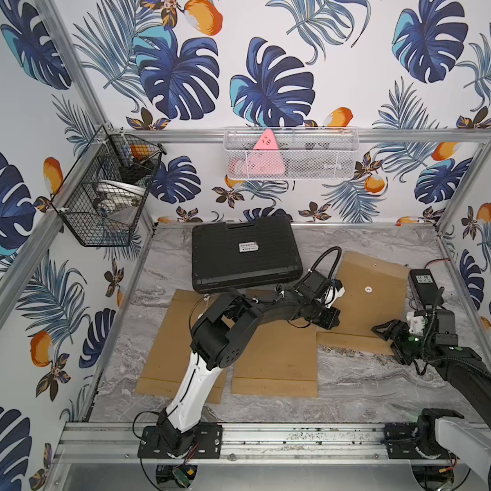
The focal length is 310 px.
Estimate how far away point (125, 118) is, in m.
0.927
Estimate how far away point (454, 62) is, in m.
0.810
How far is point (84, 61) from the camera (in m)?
0.807
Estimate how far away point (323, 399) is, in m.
0.831
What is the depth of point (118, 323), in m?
1.017
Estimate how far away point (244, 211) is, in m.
1.240
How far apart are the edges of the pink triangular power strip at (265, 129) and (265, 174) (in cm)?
12.9
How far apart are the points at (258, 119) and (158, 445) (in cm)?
93.3
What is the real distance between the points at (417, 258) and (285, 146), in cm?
63.3
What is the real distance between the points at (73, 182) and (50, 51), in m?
0.314
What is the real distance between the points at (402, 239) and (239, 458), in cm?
93.2
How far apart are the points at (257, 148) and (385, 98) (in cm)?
39.5
